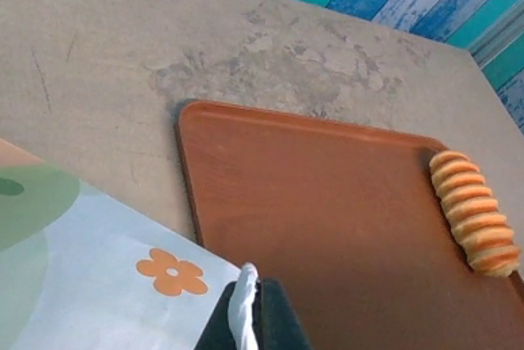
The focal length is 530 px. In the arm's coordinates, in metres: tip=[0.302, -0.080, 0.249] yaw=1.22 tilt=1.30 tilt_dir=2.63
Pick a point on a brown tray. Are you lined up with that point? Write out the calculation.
Brown tray: at (325, 204)
Where the gripper would land if lowered vertically: below the image
Error right in the image ≈ 0.209 m
Error up in the image ≈ 0.248 m
Image right, in the arm's axes = (cos(yaw), sin(yaw)) = (cos(1.22), sin(1.22)) = (0.344, 0.939)
Image up, in the arm's axes = (-sin(yaw), cos(yaw)) = (-0.939, 0.344)
Move = error right × image right + error up × image up = 0.209 × (0.344, 0.939) + 0.248 × (-0.939, 0.344) = (-0.161, 0.282) m
Target = tip + move = (0.302, -0.080) + (-0.161, 0.282) = (0.141, 0.202) m
Length of the move = √((-0.161)² + 0.282²) = 0.325 m
Lined up (within 0.02 m)? 0.325 ≥ 0.02, so no
